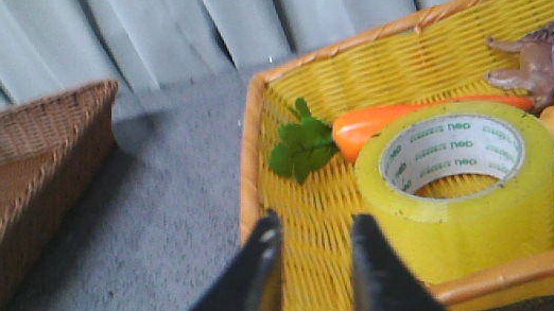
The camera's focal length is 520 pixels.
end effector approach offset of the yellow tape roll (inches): 4.8
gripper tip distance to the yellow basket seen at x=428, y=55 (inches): 13.9
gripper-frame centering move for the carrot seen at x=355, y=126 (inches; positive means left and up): (-1.5, -2.9)
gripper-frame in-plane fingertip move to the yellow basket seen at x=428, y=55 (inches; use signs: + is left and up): (-4.2, -1.6)
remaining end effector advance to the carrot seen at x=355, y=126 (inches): 10.0
